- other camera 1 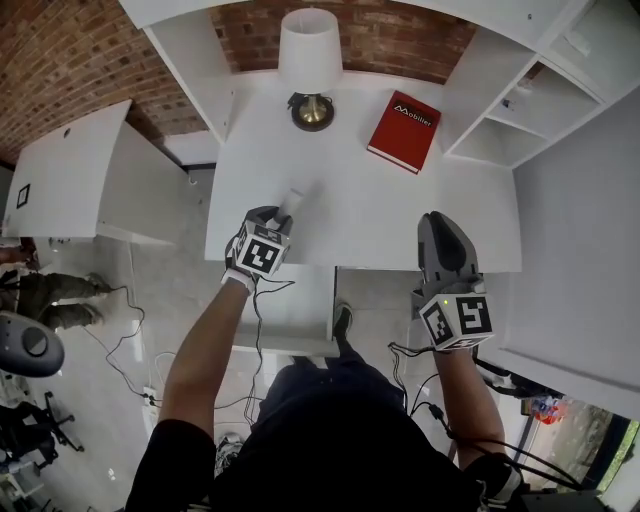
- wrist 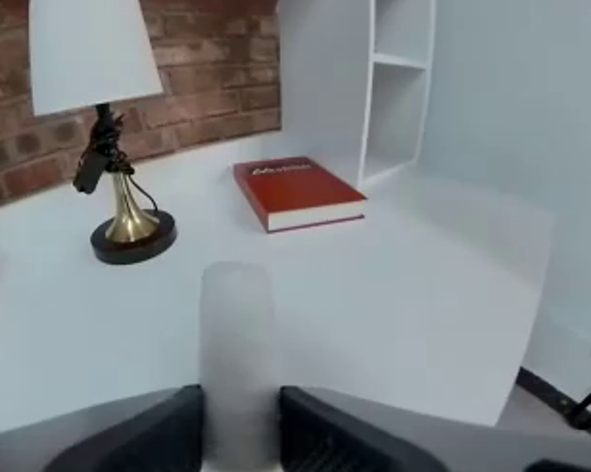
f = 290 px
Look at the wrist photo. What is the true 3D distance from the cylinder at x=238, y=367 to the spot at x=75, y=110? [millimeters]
Roughly 565mm
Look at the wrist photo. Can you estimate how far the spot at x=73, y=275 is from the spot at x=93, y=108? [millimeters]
Roughly 330mm
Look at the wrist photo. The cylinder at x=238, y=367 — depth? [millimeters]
Roughly 106mm
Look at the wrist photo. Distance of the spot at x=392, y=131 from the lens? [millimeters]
Roughly 780mm
